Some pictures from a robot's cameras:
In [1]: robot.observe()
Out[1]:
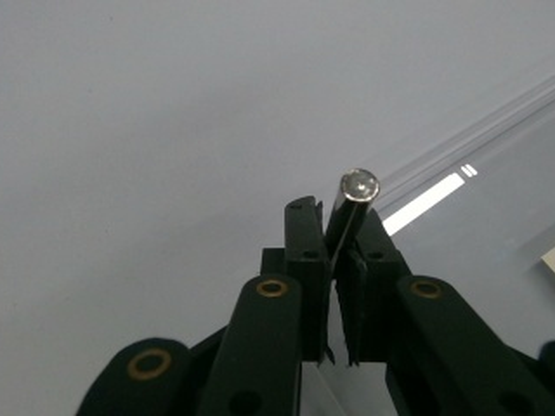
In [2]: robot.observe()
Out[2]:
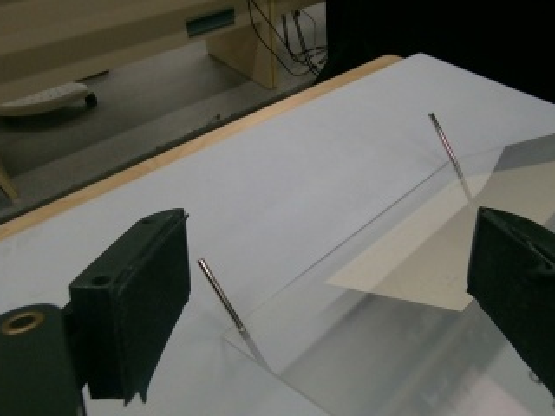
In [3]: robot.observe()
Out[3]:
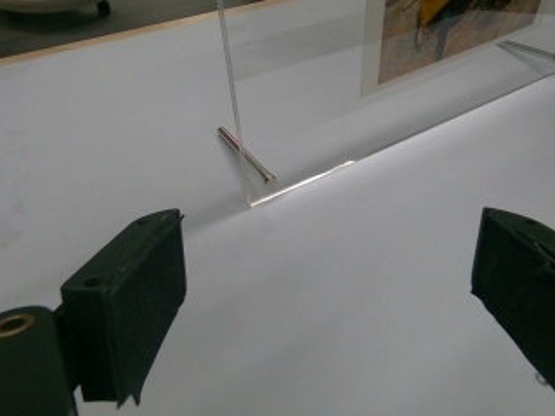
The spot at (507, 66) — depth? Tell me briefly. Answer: Its depth is about 34.5 centimetres.
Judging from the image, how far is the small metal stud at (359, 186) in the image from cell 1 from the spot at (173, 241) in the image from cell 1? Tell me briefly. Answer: Somewhere around 8.4 centimetres.
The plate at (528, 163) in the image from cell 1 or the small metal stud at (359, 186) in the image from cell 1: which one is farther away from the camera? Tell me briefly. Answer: The plate, by depth.
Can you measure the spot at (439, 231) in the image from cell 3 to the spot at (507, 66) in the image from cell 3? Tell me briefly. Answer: 22.5 centimetres
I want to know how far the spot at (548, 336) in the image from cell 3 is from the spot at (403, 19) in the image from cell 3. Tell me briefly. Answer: Best guess: 19.9 centimetres.
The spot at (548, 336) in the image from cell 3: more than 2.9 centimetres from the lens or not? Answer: Yes
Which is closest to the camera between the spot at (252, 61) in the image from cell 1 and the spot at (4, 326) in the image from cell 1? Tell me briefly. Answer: The nearer one is the spot at (4, 326) in the image from cell 1.
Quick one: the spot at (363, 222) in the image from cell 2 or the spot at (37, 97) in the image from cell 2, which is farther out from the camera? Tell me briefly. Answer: The more distant is the spot at (37, 97) in the image from cell 2.
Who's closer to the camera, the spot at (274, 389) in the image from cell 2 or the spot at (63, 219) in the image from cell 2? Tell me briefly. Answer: The spot at (274, 389) in the image from cell 2 is closer to the camera.
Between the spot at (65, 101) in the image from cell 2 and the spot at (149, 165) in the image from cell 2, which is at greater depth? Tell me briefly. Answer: The spot at (65, 101) in the image from cell 2 sits farther back.
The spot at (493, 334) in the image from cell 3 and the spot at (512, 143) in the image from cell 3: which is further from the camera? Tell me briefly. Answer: My answer is the spot at (512, 143) in the image from cell 3.
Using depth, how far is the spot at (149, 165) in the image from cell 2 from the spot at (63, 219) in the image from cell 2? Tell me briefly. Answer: They're about 12.8 centimetres apart.
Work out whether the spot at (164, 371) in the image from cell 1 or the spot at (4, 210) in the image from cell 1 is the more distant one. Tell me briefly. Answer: The spot at (4, 210) in the image from cell 1, it's more distant.
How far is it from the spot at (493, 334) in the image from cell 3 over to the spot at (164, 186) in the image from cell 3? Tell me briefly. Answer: The distance is about 20.1 centimetres.
